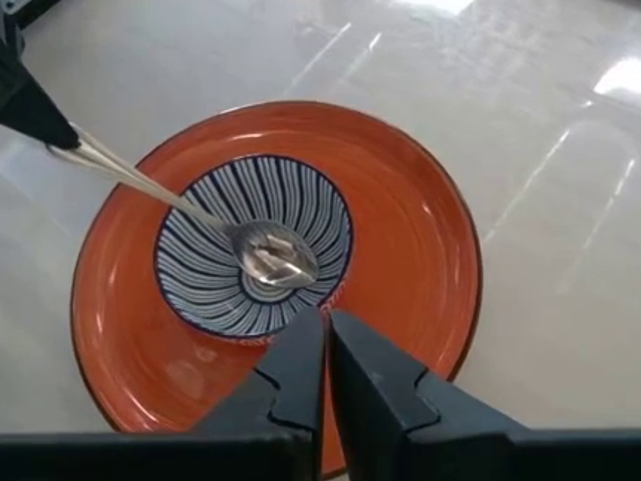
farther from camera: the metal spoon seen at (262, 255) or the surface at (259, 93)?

surface at (259, 93)

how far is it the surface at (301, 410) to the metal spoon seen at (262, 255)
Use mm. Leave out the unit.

268

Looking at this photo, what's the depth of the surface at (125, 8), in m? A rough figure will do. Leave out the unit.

0.53

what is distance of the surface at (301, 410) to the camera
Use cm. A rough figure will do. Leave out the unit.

6

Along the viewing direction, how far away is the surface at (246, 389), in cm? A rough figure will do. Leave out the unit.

7

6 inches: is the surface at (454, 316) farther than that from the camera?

Yep

